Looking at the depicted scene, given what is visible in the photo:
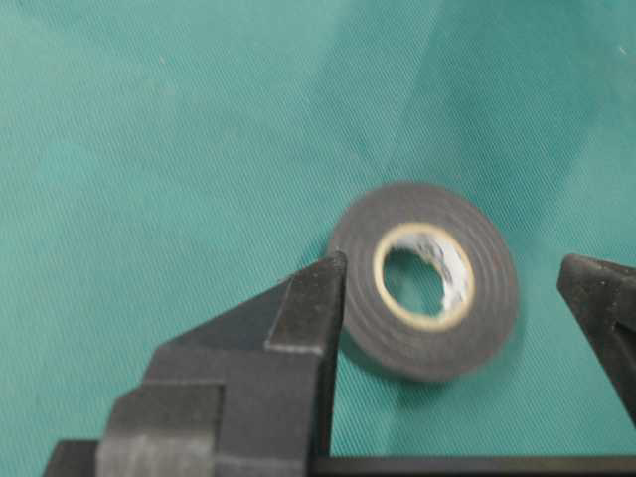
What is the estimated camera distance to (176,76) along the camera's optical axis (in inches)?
9.92

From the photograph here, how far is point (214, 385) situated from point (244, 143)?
0.170 m

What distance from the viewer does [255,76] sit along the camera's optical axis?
0.853ft

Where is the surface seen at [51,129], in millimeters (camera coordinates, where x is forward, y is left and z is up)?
(233, 95, 43)

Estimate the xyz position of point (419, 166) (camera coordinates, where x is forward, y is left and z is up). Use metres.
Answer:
(0.262, -0.043, 0.033)

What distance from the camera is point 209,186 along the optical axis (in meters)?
0.238

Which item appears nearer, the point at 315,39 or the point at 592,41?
the point at 315,39

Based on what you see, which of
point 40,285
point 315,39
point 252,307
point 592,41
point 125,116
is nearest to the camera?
point 252,307

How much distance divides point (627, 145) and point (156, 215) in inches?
8.26

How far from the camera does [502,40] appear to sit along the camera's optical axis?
0.300m

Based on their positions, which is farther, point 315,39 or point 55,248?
point 315,39

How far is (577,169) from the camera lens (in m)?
0.280

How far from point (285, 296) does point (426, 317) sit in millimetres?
124

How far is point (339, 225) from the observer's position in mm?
225

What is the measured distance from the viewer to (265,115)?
0.834 feet

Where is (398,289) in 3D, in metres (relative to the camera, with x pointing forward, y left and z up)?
(0.240, -0.031, -0.015)

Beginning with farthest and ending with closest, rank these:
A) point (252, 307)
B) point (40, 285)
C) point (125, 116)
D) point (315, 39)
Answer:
point (315, 39), point (125, 116), point (40, 285), point (252, 307)

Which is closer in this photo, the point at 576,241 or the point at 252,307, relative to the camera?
the point at 252,307

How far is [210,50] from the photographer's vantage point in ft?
0.854

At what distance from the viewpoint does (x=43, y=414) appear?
19.9cm

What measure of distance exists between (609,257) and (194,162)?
0.562 ft

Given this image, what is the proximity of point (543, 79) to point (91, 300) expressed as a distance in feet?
0.715

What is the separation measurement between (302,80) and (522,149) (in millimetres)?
98
